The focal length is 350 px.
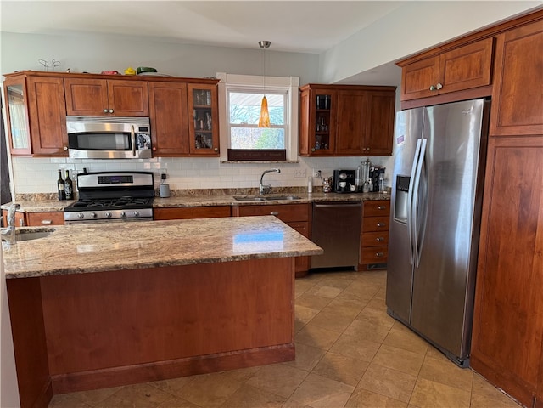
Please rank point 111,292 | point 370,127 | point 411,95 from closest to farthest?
point 111,292, point 411,95, point 370,127

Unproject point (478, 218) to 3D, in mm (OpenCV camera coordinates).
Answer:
(1324, 95, 2240)

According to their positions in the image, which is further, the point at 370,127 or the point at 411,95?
the point at 370,127

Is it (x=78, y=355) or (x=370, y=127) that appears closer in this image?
(x=78, y=355)

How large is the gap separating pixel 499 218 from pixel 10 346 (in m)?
2.61

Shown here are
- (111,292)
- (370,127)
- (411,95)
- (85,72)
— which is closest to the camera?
(111,292)

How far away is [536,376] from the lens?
1.94m

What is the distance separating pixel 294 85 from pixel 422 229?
259cm

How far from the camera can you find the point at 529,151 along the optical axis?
1.94m

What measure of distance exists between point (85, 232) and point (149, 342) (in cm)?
83

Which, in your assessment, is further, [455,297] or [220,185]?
[220,185]

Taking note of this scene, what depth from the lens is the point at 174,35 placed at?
12.3 ft

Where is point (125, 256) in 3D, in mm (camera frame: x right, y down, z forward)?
(-750, 269, 1802)

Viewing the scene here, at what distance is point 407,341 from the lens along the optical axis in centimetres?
273

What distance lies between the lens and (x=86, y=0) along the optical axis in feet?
9.34

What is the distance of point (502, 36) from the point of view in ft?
6.80

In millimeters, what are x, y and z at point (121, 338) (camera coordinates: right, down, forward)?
(-914, 821, 2135)

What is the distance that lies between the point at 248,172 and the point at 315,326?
219cm

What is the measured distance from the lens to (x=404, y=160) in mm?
2811

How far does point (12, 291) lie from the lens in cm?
168

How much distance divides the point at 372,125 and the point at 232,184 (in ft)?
6.21

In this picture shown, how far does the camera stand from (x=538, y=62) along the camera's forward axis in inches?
73.3

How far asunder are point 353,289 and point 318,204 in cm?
101
